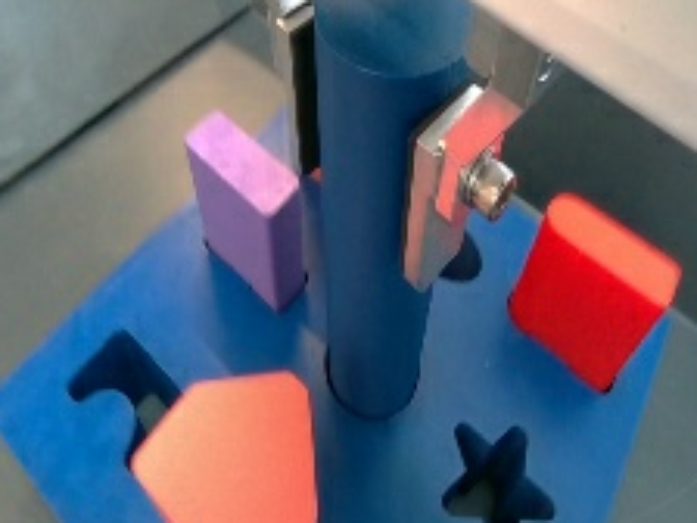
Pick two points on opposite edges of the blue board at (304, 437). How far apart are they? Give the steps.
Actual size ≈ 26.7 cm
Opposite edges: (4, 437), (633, 437)
Apparent size = 633 - 4 = 629 px
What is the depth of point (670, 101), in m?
0.062
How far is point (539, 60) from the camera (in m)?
0.094
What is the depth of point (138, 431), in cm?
20.8
